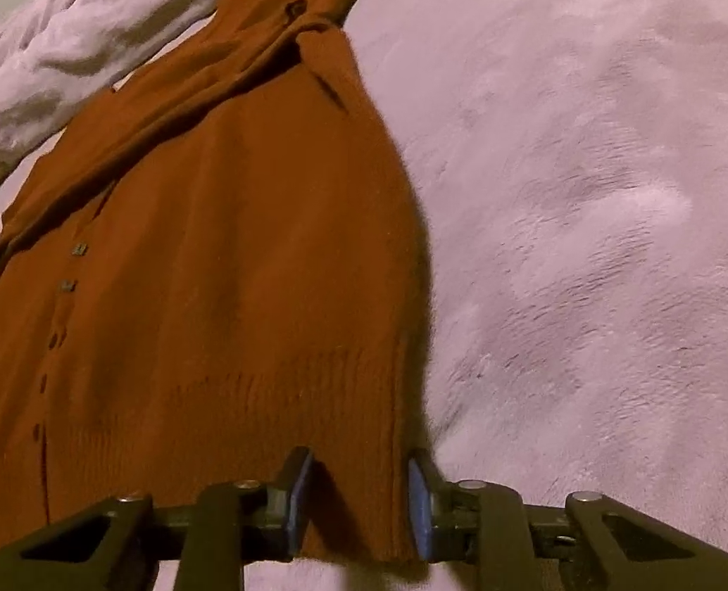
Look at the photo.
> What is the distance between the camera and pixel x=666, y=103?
16.1 cm
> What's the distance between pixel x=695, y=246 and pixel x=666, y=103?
6.6 cm
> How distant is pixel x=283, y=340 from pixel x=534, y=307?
8.3 cm
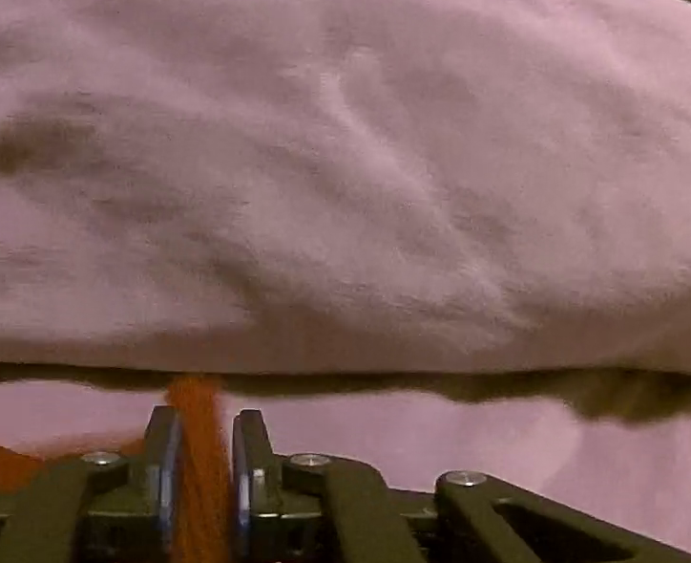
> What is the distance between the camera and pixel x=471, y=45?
28.5 cm
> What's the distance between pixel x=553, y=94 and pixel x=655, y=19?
10.2 cm
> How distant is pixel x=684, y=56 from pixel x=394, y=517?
32.0 cm
